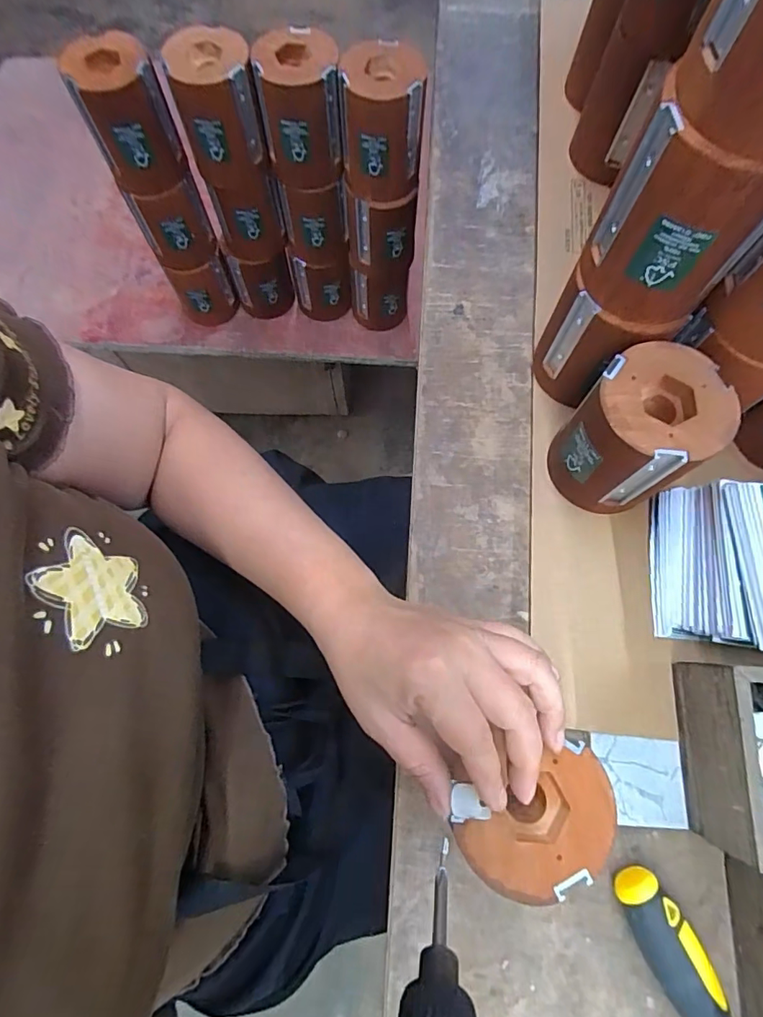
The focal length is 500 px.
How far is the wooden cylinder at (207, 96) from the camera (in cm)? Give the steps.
Edges: (194, 25), (245, 176)
Real size ≈ 15.4 cm
Apparent size = √((245 − 194)² + (176 − 25)²) = 159 px
Depth = focal length × real size ÷ apparent size = 500 × 15.4 ÷ 159 = 48.4 cm
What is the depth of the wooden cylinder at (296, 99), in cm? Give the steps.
Edges: (293, 27), (299, 189)
Real size ≈ 15.9 cm
Apparent size = √((299 − 293)² + (189 − 27)²) = 162 px
Depth = focal length × real size ÷ apparent size = 500 × 15.9 ÷ 162 = 49.1 cm
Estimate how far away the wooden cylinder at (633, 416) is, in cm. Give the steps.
Edges: (551, 480), (718, 372)
Real size ≈ 13.5 cm
Apparent size = √((718 − 551)² + (480 − 372)²) = 199 px
Depth = focal length × real size ÷ apparent size = 500 × 13.5 ÷ 199 = 33.9 cm
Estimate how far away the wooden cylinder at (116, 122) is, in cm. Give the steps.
Edges: (90, 35), (166, 190)
Real size ≈ 16.8 cm
Apparent size = √((166 − 90)² + (190 − 35)²) = 173 px
Depth = focal length × real size ÷ apparent size = 500 × 16.8 ÷ 173 = 48.6 cm
